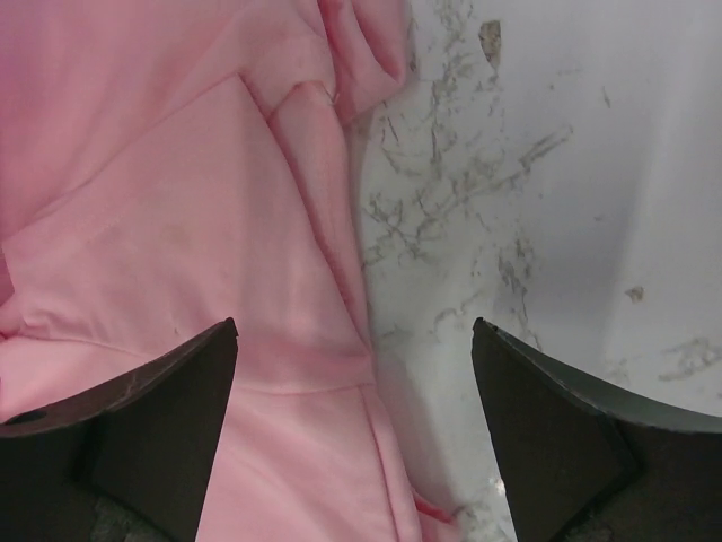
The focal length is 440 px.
how far between the point at <169, 330> and the point at <227, 273>
(in centimetres) Leave out the unit.

4.3

What's the distance between the point at <71, 105> and the point at <290, 264>? (in centimetres) Leave out the unit.

13.1

Estimate how far from the lens the point at <169, 330> is. (in centimetres) Leave out the unit.

20.4

